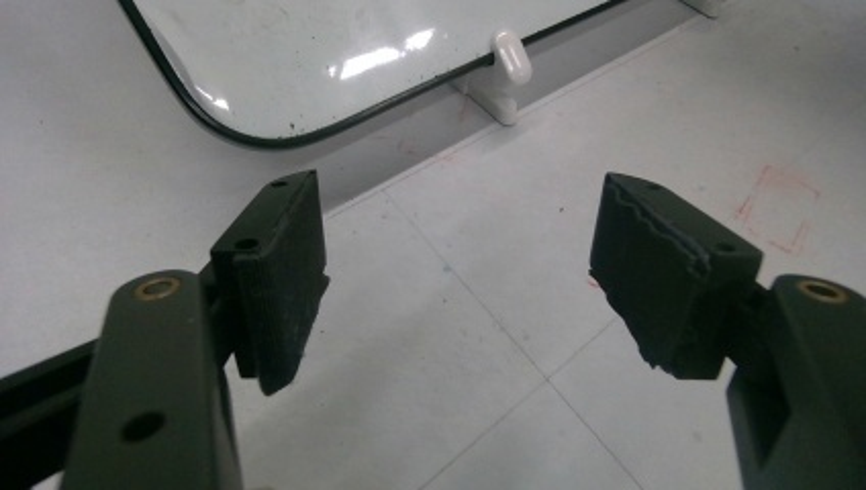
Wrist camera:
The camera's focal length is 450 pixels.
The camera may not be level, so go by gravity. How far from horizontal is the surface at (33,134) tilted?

0 degrees

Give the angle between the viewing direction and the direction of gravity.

32 degrees

